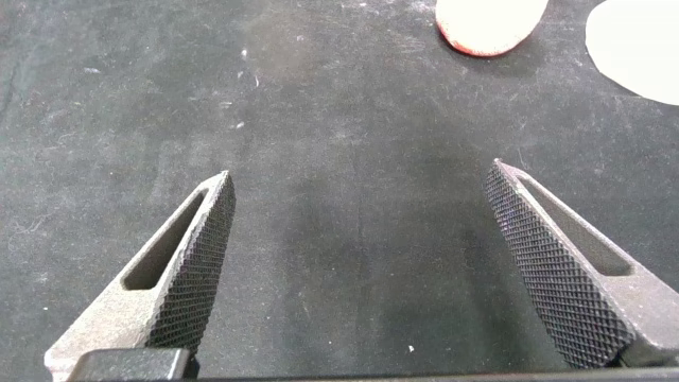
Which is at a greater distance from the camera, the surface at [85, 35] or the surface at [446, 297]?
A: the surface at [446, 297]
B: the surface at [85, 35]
B: the surface at [85, 35]

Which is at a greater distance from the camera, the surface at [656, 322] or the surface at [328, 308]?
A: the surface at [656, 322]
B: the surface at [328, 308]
B: the surface at [328, 308]

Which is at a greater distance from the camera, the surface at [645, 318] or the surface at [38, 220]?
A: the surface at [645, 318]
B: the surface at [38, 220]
B: the surface at [38, 220]

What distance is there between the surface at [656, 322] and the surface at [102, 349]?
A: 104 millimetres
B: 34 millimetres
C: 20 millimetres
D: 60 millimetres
A: 104 millimetres

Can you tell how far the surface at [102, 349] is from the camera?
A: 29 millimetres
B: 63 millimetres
B: 63 millimetres

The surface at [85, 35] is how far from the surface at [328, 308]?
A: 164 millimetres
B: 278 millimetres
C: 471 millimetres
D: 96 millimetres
B: 278 millimetres

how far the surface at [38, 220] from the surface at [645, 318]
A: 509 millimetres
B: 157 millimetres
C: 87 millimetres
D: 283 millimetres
D: 283 millimetres

